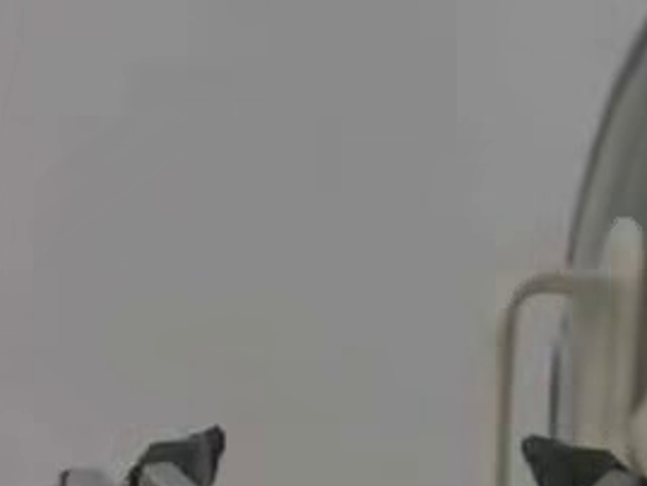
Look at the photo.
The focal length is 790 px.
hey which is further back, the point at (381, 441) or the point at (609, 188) point at (381, 441)
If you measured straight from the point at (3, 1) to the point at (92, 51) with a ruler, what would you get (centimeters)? 7.2
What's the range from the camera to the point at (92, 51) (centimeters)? 56.1
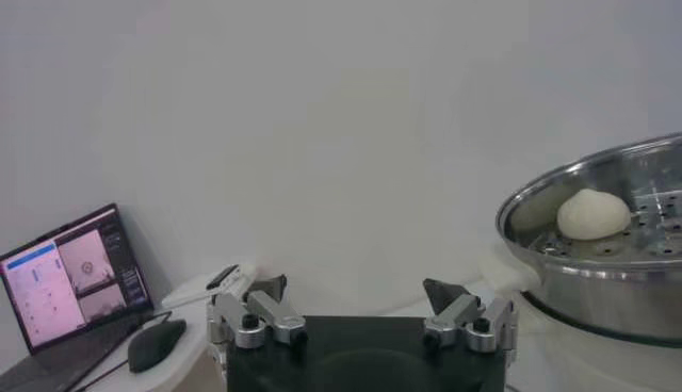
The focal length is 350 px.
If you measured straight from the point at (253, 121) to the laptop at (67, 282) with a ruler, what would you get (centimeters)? 57.6
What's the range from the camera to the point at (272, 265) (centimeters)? 76.1
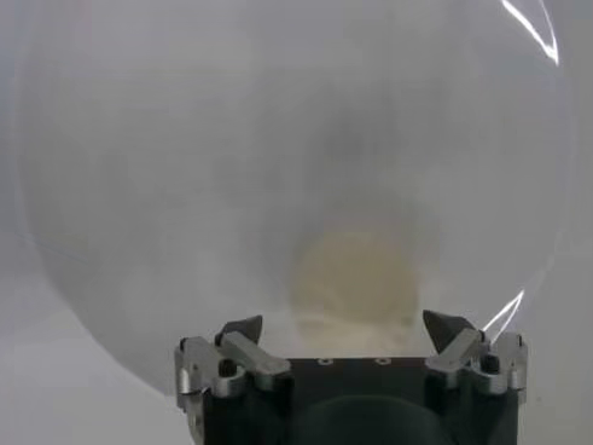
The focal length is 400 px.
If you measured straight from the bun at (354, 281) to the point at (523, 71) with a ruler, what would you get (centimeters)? 17.3
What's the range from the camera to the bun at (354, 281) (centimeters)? 25.3
